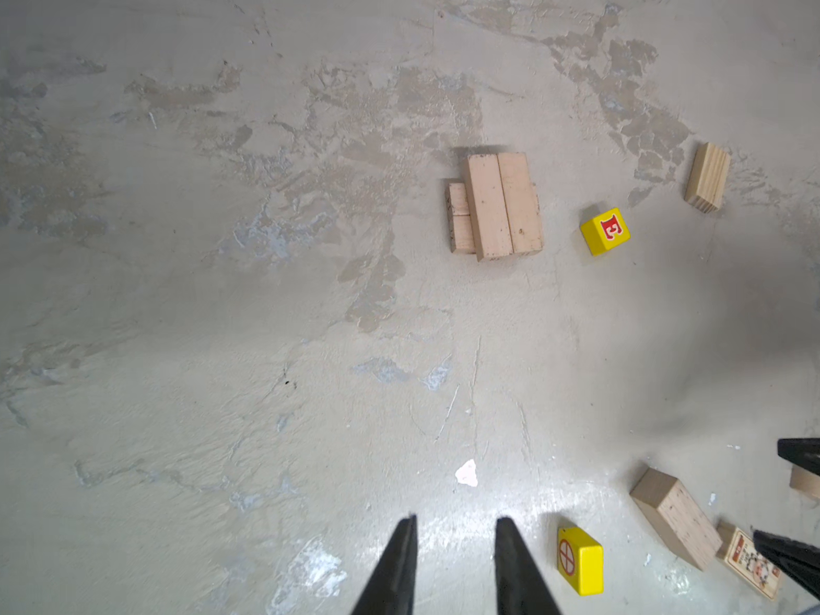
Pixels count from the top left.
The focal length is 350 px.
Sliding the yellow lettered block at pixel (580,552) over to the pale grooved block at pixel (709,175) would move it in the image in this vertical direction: up.
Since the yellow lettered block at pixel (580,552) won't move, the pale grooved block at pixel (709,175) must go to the left in the image to meet it.
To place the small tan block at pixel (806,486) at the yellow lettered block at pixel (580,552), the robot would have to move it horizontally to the left in the image.
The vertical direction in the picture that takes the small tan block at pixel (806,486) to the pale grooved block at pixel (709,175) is up.
